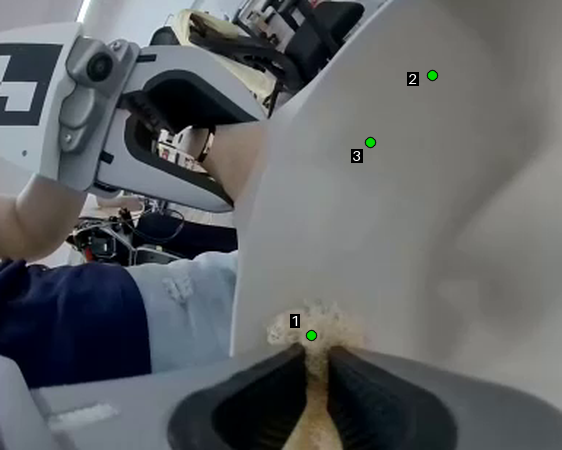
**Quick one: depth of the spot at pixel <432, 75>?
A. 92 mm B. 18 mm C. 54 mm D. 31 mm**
A.

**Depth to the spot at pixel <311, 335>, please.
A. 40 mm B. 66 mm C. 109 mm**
C.

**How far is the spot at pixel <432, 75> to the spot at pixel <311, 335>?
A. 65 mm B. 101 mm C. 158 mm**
C.

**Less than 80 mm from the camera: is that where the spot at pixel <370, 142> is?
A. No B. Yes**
A.

